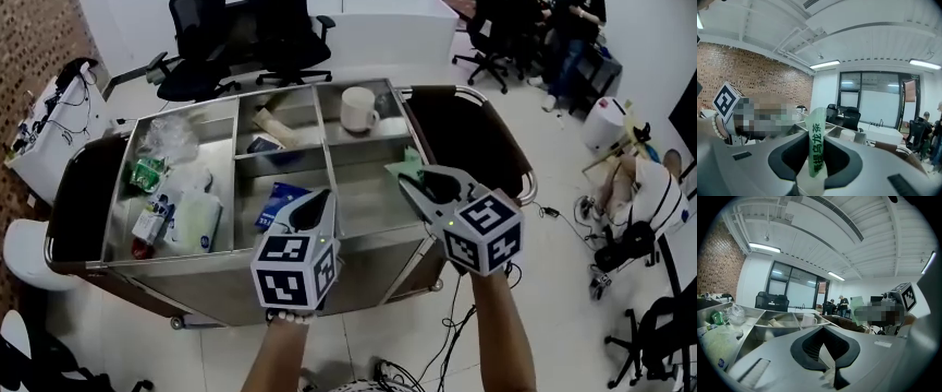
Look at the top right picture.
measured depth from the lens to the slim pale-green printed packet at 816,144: 8.7 cm
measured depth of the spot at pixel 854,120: 179.7 cm
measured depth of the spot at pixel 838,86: 292.5 cm
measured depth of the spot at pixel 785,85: 243.9 cm
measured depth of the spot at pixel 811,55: 233.9 cm
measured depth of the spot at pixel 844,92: 291.2 cm
